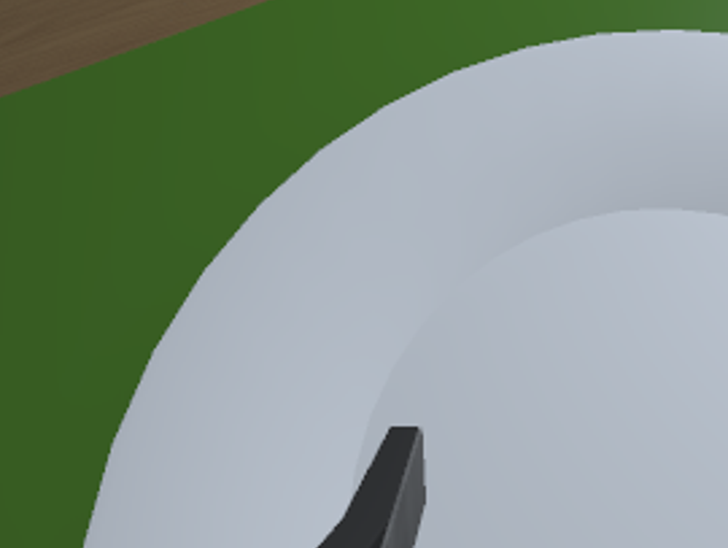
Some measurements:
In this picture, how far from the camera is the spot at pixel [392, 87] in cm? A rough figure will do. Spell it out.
Twenty-four centimetres.
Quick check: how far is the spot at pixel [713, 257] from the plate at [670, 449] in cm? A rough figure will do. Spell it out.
Five centimetres.
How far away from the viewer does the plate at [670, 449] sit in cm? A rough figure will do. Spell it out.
Seventeen centimetres.
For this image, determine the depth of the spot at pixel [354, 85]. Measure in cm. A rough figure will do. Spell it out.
Twenty-four centimetres.
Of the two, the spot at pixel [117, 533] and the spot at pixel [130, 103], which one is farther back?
The spot at pixel [130, 103].
